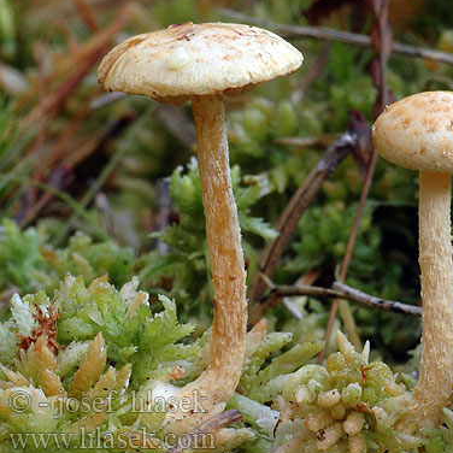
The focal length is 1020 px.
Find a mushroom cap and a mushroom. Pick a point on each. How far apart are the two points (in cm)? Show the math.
Mushroom cap: at (198, 60), depth ≈ 13.0 cm
Mushroom: at (207, 84), depth ≈ 12.9 cm
Difference across the image ≈ 0.4 cm
Depth difference = 13.0 - 12.9 = 0.1 cm
Total distance = sqrt(difference across the image^2 + depth difference^2) = sqrt(0.4^2 + 0.1^2) = 0.4 cm
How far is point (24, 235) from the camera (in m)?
0.19
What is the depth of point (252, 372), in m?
0.16
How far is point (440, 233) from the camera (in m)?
0.15
